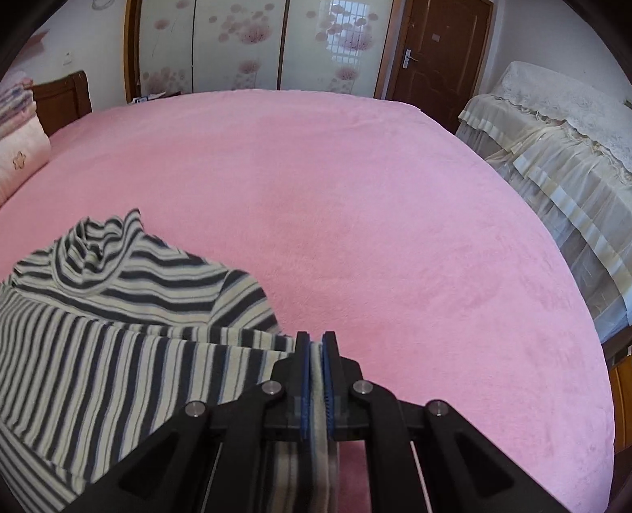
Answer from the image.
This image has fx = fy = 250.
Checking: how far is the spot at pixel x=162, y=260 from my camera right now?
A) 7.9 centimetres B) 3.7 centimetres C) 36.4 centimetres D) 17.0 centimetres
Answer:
D) 17.0 centimetres
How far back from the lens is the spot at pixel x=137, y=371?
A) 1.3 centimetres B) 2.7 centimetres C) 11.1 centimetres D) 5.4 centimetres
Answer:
C) 11.1 centimetres
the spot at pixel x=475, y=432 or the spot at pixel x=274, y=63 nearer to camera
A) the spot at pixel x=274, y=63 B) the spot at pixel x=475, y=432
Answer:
B) the spot at pixel x=475, y=432
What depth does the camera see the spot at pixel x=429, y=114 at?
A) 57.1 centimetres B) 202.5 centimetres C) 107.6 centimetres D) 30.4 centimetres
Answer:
B) 202.5 centimetres
